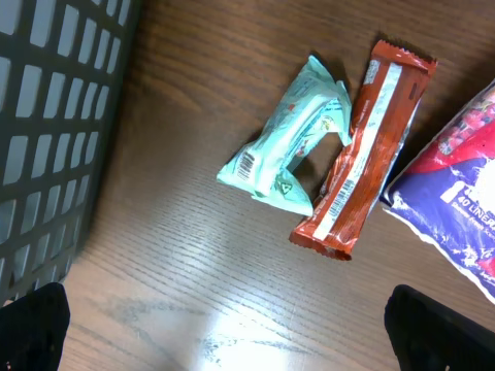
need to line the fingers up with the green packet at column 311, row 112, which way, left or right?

Should be right.

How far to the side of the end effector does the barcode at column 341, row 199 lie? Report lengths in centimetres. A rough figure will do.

About 9 centimetres right.

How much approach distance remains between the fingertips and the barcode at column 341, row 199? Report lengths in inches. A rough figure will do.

Around 6 inches forward.

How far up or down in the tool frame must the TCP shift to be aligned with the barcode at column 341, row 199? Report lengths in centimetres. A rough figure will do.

Move 5 centimetres down.

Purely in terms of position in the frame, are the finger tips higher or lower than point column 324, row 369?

In the frame, the finger tips appear higher than point column 324, row 369.

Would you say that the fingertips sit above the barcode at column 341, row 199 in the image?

No.

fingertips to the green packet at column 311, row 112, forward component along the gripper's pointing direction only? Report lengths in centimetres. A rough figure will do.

Around 17 centimetres to go.

